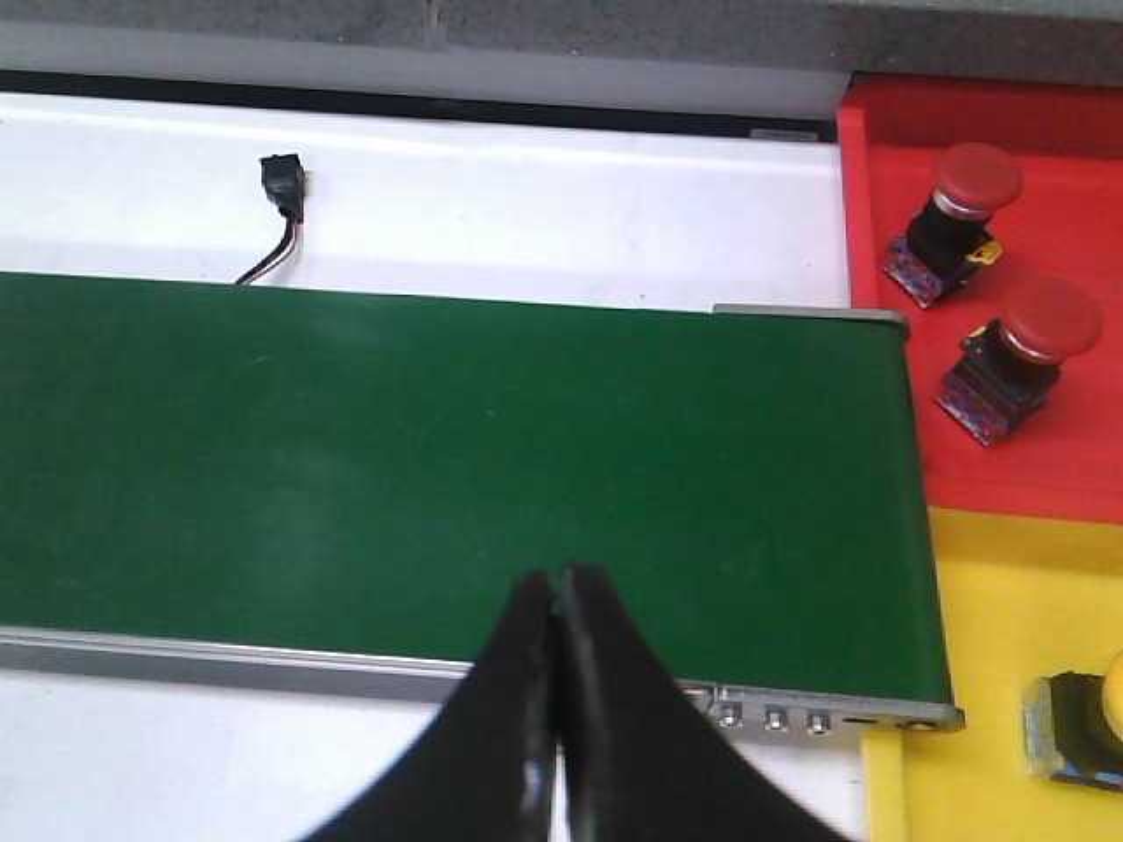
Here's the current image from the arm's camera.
Suppose a sheet of paper hides the photo's left half. Would most of the red tray seen at (1058,469) be hidden?
no

To look directly at the red tray seen at (1058,469), should a person sharing the camera's viewpoint turn right or left?
right

In a top-bottom mirrored copy of this photo, which side shows the yellow button seen at (1113,679), left or right?
right

